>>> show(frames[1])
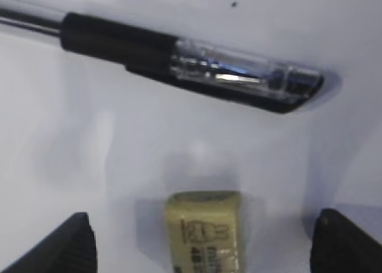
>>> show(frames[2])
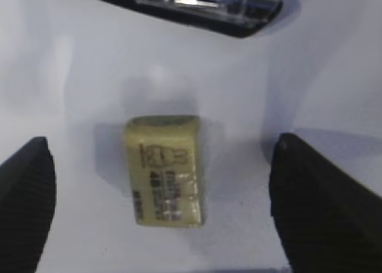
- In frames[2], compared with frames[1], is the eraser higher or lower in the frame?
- Higher.
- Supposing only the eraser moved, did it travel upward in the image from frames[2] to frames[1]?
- No.
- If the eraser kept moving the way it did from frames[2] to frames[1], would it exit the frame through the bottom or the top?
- The bottom.
